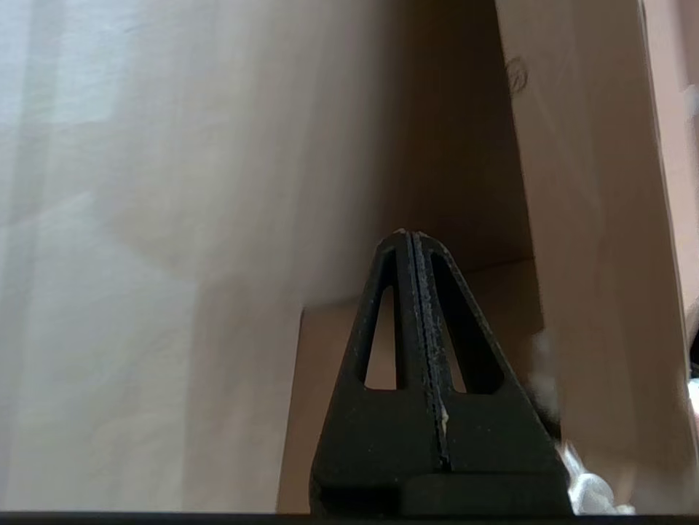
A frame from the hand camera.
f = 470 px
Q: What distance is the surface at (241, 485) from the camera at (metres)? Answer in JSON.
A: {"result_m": 0.257}
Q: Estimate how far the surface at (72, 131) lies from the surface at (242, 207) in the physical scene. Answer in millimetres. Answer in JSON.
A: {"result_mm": 70}
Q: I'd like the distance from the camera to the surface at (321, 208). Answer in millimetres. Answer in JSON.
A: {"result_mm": 241}
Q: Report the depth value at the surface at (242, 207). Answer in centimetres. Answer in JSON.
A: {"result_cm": 20.5}
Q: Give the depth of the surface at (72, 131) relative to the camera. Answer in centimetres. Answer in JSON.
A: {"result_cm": 15.1}
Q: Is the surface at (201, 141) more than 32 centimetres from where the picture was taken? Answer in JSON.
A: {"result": false}
